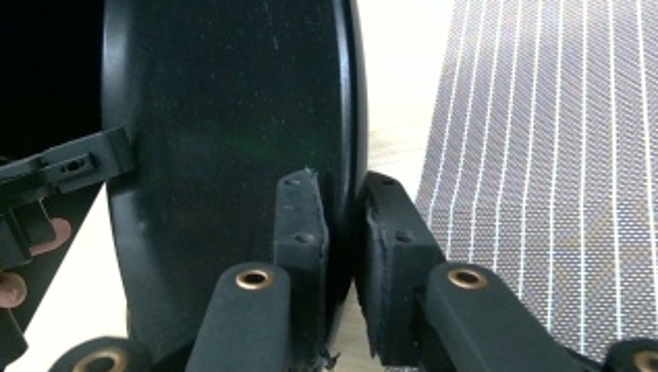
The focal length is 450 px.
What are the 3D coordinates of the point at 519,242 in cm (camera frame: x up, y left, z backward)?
(-2.8, -9.4, -23.1)

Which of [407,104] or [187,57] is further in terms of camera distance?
[407,104]

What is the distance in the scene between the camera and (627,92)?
0.238 metres

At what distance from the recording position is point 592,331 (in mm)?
194

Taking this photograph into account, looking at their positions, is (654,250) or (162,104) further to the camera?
(162,104)

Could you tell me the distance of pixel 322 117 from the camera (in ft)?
0.384

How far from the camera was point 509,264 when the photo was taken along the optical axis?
9.01 inches

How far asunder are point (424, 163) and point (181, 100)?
15.7 cm

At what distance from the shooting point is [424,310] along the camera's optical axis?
0.073m

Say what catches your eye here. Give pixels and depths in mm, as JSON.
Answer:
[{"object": "mat", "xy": [582, 136], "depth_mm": 241}, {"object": "pan", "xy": [231, 84], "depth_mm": 177}]

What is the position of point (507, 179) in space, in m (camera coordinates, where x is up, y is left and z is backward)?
(0.004, -0.096, -0.252)

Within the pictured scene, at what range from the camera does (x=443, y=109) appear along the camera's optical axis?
307 mm

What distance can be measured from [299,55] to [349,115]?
52 mm

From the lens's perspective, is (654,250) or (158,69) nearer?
(654,250)

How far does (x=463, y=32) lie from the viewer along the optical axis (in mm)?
334

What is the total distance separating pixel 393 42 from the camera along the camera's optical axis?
0.378m

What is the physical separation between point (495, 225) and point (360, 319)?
3.58 inches

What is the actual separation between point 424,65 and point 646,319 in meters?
0.217
